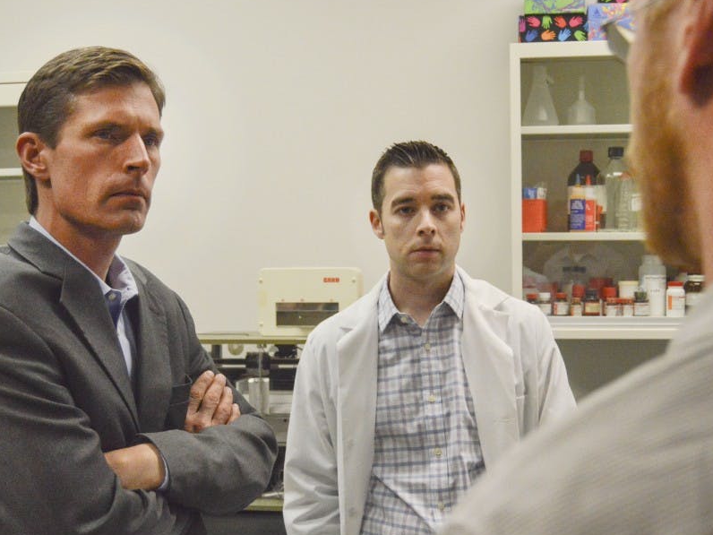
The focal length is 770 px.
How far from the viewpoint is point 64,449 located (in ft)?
3.76

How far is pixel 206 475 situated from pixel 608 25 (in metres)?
0.99

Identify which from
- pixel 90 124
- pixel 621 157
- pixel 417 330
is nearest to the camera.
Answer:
pixel 90 124

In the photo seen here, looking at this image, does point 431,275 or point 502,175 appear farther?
point 502,175

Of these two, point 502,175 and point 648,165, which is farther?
point 502,175

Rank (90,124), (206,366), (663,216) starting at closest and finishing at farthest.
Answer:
1. (663,216)
2. (90,124)
3. (206,366)

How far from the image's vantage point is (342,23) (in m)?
3.12

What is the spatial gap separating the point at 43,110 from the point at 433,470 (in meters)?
1.15

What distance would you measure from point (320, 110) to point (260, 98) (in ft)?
0.83

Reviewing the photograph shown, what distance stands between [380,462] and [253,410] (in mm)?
402

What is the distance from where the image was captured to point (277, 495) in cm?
245

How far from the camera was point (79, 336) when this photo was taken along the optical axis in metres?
1.25

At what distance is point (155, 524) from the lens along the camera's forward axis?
124cm

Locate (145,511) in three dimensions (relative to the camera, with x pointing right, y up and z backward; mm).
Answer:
(-337, -390, -1230)

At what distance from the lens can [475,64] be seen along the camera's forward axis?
3.04 m

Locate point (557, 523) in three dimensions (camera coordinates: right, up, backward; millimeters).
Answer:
(93, -118, -350)

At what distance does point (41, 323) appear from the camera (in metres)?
1.20

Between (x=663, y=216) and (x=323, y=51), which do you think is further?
(x=323, y=51)

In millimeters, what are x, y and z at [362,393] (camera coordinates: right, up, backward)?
(15, -317, -1927)

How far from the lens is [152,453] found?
128cm

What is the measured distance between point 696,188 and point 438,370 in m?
1.50

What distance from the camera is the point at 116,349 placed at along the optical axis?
129cm

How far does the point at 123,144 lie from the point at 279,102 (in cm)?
184
